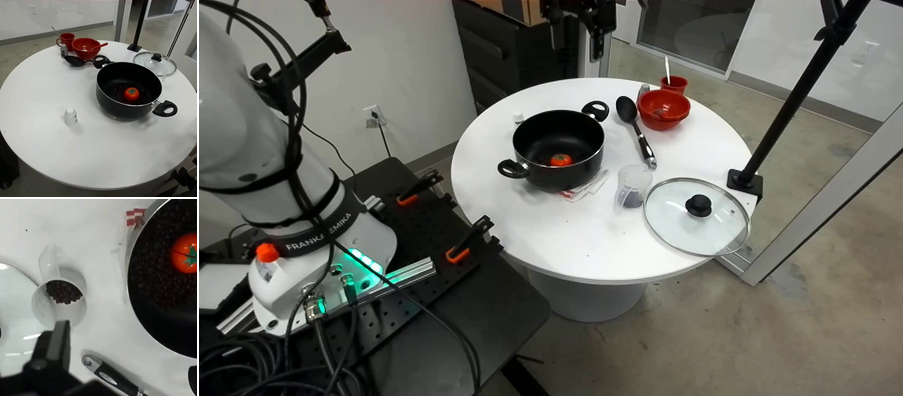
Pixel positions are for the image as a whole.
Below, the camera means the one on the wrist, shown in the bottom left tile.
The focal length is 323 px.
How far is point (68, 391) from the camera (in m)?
0.097
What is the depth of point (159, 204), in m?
0.422
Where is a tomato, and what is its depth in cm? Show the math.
Position in the image: (191, 252)
Opposite edges: (191, 233), (191, 273)
Size in the image = 273 - 233 = 40 px
Real size ≈ 6.1 cm
Depth = focal length · real size / size in the image = 323 · 6.1 / 40 = 49.3 cm
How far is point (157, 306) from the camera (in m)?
0.527
